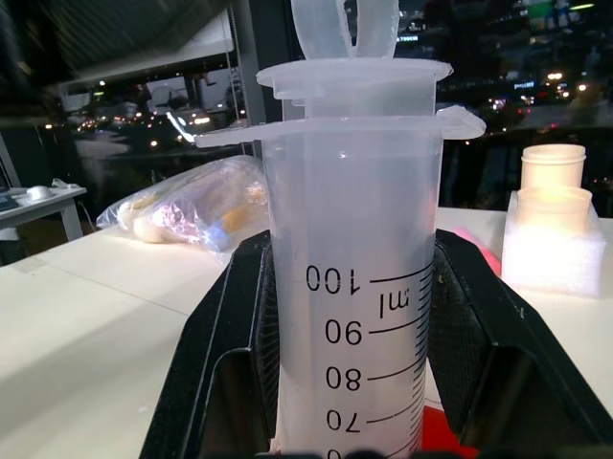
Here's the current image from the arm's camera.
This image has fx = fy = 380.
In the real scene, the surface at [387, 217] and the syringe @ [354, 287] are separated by 14 millimeters, point to point.
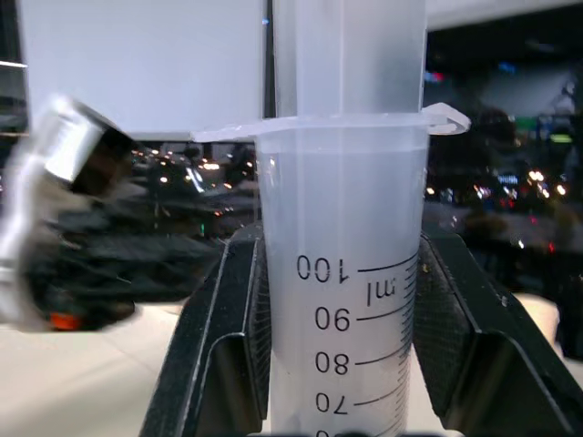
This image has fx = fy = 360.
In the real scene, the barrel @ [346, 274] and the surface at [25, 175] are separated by 155 millimeters, point to point.
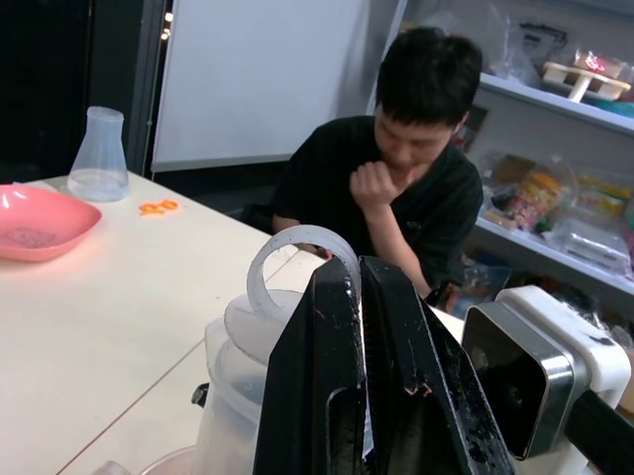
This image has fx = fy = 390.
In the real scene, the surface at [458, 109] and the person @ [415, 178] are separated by 194 millimeters, point to point.
